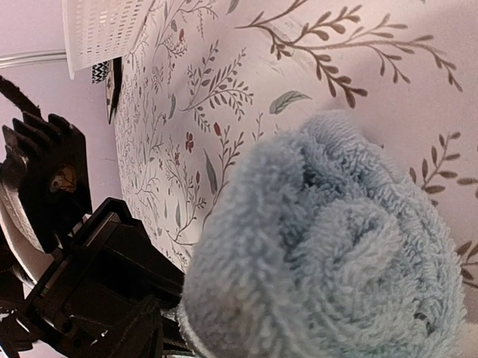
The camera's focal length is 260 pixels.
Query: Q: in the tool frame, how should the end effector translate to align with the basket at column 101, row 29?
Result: left 17.4 centimetres / up 14.9 centimetres
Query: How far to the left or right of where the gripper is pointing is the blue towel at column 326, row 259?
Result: right 2.2 centimetres
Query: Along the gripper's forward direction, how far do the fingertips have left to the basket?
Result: approximately 24.4 centimetres
